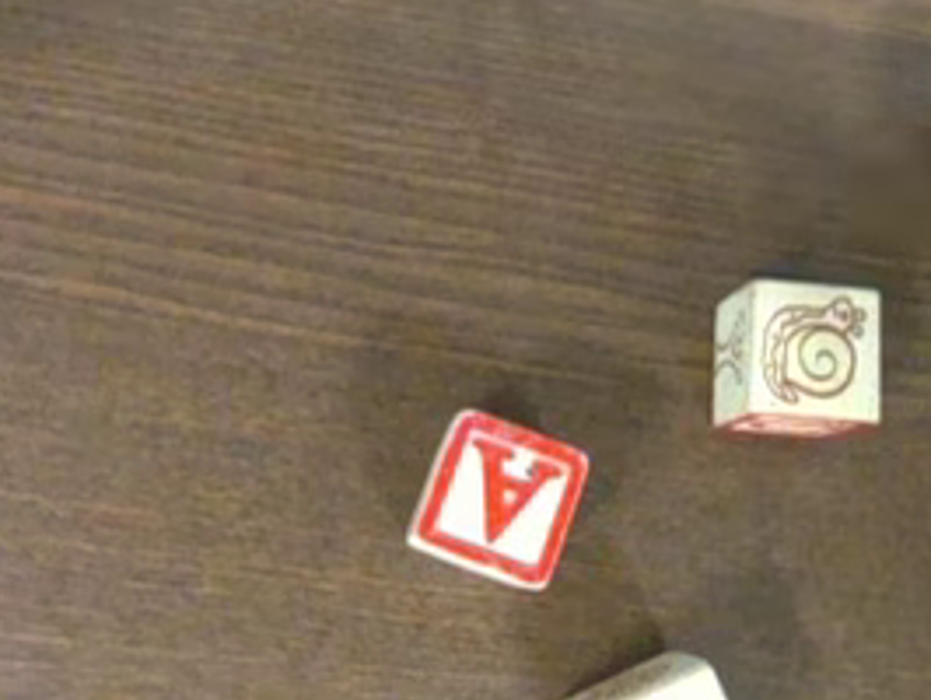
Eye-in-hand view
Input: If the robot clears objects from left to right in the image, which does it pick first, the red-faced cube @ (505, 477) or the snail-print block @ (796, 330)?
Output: The red-faced cube.
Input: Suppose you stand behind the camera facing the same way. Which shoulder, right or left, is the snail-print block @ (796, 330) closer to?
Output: Right.
